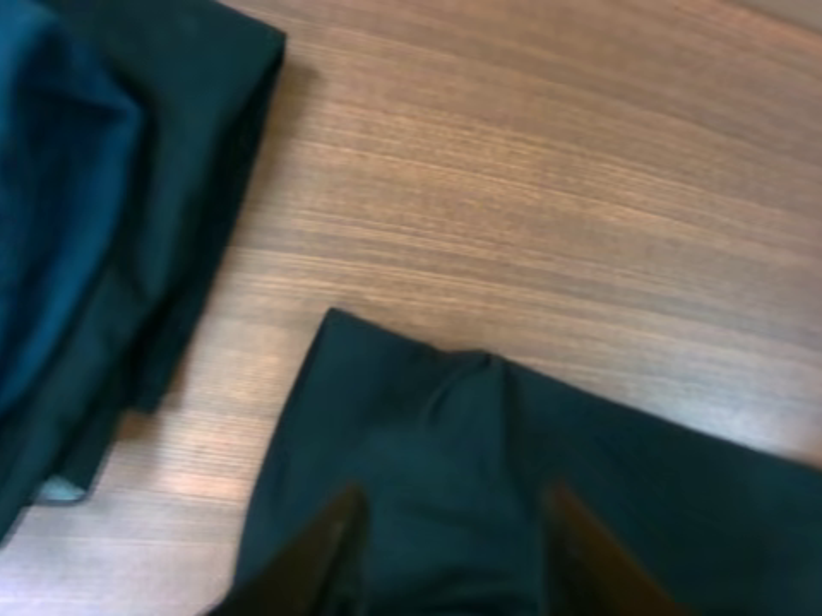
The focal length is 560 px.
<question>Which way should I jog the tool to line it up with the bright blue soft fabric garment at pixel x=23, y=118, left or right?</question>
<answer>I'd say left.</answer>
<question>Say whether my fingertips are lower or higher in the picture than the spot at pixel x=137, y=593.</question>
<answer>In the picture, the fingertips appear higher than the spot at pixel x=137, y=593.</answer>
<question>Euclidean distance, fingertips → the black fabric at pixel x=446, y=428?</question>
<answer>Around 0.220 meters to the black fabric at pixel x=446, y=428.</answer>
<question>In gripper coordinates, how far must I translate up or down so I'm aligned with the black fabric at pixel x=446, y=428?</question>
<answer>The TCP, moving up or down in the end effector's frame to center on the black fabric at pixel x=446, y=428, needs to go 0.126 meters down.</answer>
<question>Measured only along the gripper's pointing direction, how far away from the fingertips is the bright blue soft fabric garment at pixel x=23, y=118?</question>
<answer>Approximately 0.141 meters.</answer>
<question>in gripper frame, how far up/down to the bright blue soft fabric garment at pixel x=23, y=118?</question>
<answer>For the arm to point straight at the bright blue soft fabric garment at pixel x=23, y=118, its up/down shift in the gripper's own frame is 0.046 meters up.</answer>
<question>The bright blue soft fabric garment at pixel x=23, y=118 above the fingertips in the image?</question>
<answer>Yes.</answer>
